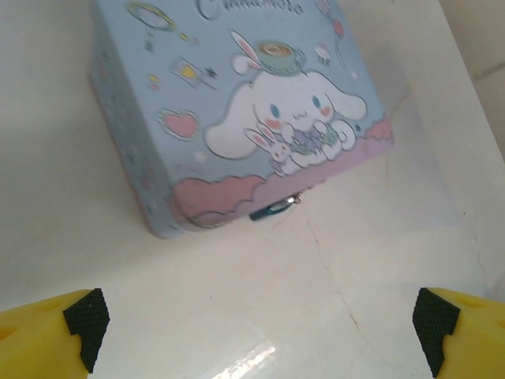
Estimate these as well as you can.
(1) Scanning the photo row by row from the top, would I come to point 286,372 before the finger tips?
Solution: No.
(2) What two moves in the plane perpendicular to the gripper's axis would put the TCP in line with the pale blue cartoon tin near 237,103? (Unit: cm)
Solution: It's 1.0 cm left and 4.2 cm up in the gripper's frame.
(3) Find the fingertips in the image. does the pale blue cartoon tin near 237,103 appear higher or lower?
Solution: In the image, the pale blue cartoon tin near 237,103 appears higher than the fingertips.
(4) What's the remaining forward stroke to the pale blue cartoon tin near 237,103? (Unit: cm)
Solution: About 9.5 cm along the axis.
